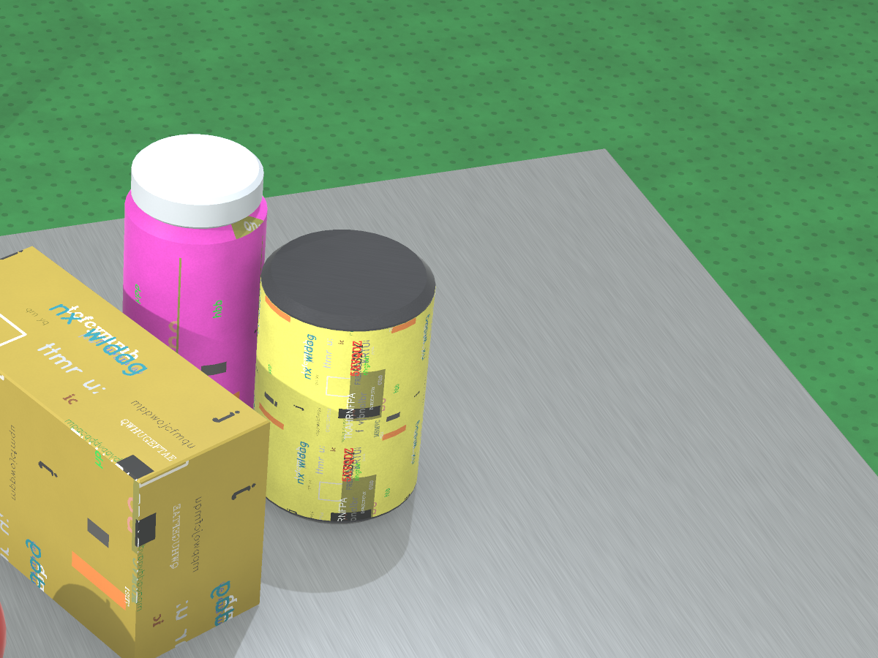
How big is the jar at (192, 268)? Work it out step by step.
Actual span: about 9.7 cm
Endpoints: (187, 360), (200, 135)
Apparent span = sqrt((200 - 187)^2 + (360 - 135)^2) = 225 px
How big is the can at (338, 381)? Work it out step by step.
Actual span: about 12.7 cm
Endpoints: (324, 523), (353, 230)
Apparent span = sqrt((353 - 324)^2 + (523 - 230)^2) = 294 px
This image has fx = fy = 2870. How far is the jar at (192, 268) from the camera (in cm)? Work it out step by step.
Distance from the camera = focal length * actual span / apparent span = 2870 * 9.7 / 225 = 123.7 cm
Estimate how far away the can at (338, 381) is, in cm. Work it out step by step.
Distance from the camera = focal length * actual span / apparent span = 2870 * 12.7 / 294 = 124.0 cm
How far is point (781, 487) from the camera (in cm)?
129.3
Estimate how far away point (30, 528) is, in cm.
118.1
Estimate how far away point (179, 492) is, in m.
1.123
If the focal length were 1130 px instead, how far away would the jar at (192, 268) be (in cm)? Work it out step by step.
Distance from the camera = focal length * actual span / apparent span = 1130 * 9.7 / 225 = 48.7 cm
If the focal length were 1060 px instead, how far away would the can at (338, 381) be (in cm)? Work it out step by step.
Distance from the camera = focal length * actual span / apparent span = 1060 * 12.7 / 294 = 45.8 cm
